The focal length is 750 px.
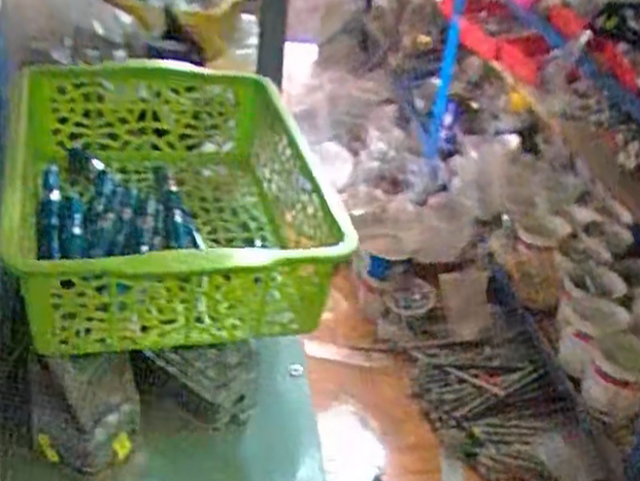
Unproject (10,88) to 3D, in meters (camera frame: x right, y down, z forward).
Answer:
(-0.242, -0.119, 0.593)

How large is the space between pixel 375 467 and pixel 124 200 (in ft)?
3.425

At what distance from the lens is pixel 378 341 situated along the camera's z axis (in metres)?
1.811

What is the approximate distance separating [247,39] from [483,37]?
45.16 inches

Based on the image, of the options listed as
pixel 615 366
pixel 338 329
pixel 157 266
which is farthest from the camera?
pixel 338 329

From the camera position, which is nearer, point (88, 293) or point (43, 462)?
point (88, 293)

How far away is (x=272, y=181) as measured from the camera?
66.6cm

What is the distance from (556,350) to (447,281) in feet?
0.942

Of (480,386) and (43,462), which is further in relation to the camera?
(480,386)

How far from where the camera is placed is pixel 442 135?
246.9 cm

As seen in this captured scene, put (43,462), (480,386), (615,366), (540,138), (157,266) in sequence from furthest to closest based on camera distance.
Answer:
(540,138) → (480,386) → (615,366) → (43,462) → (157,266)

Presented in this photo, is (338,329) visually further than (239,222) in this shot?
Yes

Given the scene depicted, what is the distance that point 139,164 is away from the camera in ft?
2.247

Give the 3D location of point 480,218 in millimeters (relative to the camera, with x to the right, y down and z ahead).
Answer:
(403, -55, 1874)

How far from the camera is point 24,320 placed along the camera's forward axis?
461mm

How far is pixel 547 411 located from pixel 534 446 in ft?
0.275

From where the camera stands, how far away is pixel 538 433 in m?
1.509

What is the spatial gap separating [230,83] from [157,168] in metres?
0.100

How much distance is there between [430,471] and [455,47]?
5.190 feet

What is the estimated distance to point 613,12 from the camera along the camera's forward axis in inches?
50.56

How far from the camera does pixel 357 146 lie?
8.155ft

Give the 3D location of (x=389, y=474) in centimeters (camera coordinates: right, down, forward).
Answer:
(13.5, 45.7, 147.0)

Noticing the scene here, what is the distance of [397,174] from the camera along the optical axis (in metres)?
2.375
